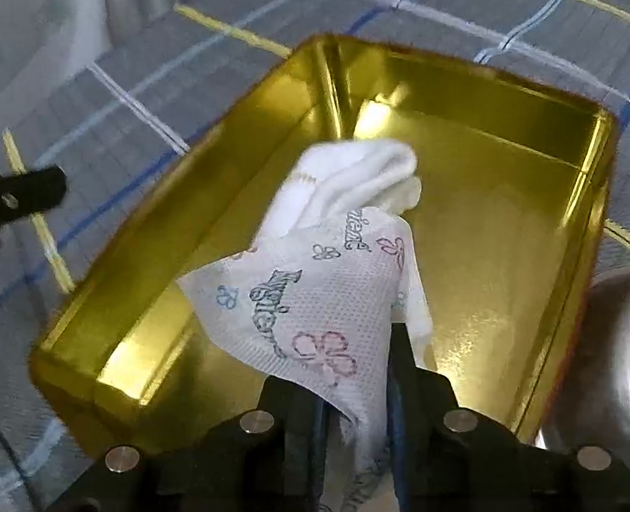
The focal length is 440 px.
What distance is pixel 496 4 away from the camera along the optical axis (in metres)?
0.300

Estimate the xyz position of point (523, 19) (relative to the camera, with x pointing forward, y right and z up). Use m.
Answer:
(0.283, 0.162, 0.186)

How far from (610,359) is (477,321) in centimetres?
6.3

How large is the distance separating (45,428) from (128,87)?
0.899 feet

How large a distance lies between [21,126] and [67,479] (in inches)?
12.90

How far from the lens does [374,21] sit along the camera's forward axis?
312 millimetres

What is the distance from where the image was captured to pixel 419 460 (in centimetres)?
7.3

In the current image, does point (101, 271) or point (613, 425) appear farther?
point (101, 271)

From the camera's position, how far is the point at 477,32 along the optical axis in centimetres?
28.3

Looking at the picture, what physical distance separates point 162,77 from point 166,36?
78mm

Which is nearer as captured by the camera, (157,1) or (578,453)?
(578,453)

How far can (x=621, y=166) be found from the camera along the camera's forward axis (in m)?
0.202

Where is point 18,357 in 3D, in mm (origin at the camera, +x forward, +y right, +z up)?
(210, -173, -62)

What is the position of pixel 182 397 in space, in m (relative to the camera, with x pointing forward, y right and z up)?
(0.187, -0.060, -0.064)

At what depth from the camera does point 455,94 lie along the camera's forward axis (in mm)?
217

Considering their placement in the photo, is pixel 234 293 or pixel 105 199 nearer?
pixel 234 293

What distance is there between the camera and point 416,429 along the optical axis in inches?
3.12

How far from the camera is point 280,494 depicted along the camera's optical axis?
7.0 cm

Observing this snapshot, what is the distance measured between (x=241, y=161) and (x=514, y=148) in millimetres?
148

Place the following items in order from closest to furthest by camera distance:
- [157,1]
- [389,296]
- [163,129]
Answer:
1. [389,296]
2. [163,129]
3. [157,1]

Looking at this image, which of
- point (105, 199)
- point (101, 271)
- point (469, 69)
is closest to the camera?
point (101, 271)

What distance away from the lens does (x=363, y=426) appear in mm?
96

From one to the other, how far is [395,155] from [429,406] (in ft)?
0.401
